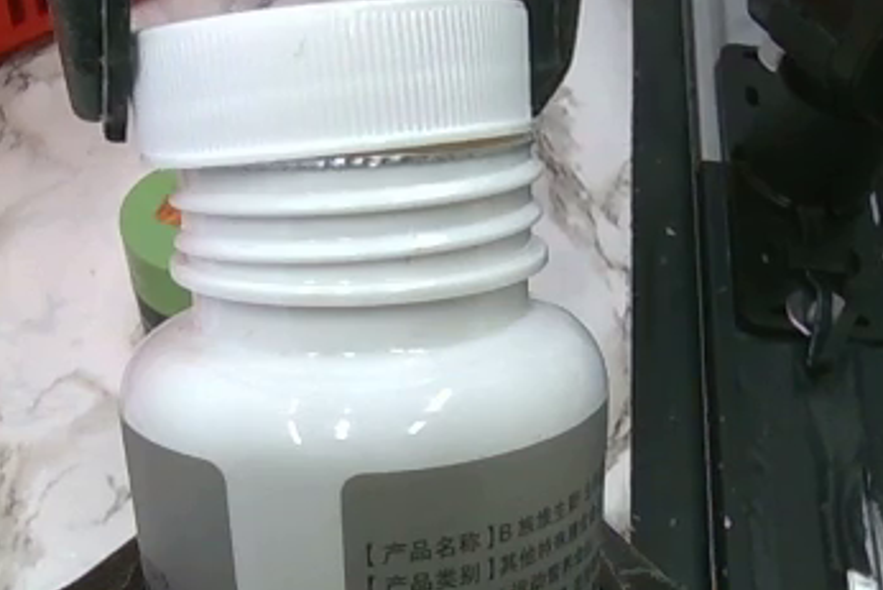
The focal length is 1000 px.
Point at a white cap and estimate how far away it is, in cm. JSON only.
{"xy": [361, 77], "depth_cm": 7.9}
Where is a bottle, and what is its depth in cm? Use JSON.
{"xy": [366, 425], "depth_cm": 8.3}
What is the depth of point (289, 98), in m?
0.079
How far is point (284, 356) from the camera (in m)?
0.087
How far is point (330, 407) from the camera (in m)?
0.084
